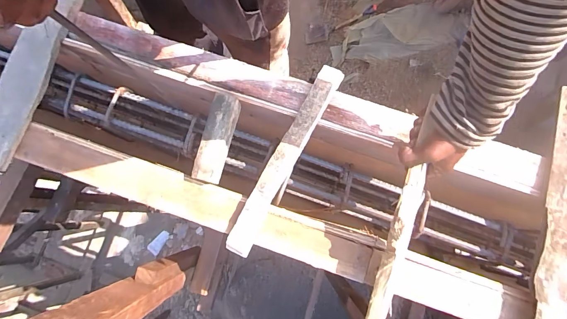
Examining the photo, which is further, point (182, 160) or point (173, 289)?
point (182, 160)

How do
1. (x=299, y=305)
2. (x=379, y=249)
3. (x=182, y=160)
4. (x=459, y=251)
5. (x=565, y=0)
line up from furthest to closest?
(x=299, y=305) → (x=182, y=160) → (x=459, y=251) → (x=379, y=249) → (x=565, y=0)

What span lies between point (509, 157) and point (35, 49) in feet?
2.722

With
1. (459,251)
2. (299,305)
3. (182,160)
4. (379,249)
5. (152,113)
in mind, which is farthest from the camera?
(299,305)

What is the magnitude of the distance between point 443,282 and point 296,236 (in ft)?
0.798

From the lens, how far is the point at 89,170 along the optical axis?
1.781 feet

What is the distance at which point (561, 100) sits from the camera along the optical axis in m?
0.534

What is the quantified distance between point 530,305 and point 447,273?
119 millimetres

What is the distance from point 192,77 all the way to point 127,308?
0.394 metres

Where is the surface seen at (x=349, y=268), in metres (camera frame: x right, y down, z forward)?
(0.105, 0.173, 0.511)

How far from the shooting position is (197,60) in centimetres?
56.7

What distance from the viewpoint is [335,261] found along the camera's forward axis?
51.4 centimetres

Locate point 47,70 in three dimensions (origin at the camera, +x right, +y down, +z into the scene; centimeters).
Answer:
(-41.8, -15.8, 56.9)

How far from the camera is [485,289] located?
1.640 feet

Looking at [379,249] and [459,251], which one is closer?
[379,249]

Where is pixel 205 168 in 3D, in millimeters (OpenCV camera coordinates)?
(-126, 14, 521)

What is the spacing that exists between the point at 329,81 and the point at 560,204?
405 mm

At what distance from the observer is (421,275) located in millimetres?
508

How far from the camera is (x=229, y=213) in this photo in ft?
1.743

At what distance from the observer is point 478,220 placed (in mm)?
549

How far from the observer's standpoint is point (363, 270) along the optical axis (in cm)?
50.9

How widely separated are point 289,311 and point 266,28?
8.441 ft
